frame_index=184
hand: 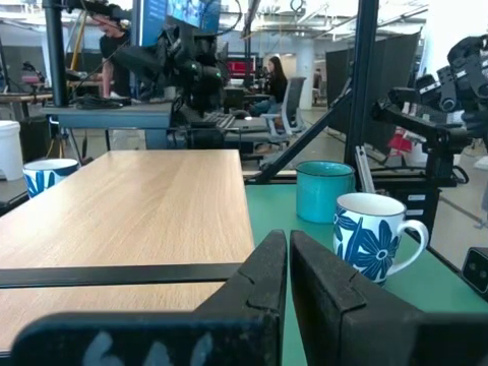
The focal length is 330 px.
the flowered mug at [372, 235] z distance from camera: 37 cm.
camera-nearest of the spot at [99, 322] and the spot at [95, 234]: The spot at [99, 322].
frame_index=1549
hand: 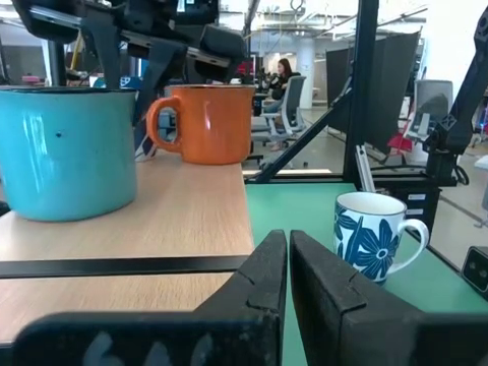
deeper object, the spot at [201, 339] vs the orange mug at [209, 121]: The orange mug at [209, 121].
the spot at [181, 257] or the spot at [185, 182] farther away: The spot at [185, 182].
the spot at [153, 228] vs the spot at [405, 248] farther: The spot at [405, 248].
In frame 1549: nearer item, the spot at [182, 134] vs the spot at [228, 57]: The spot at [228, 57].
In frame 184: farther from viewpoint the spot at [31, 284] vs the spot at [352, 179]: The spot at [352, 179].
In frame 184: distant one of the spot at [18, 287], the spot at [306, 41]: The spot at [306, 41].
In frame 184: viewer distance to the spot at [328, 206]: 59 cm.
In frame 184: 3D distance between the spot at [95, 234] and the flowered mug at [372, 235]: 29 cm.
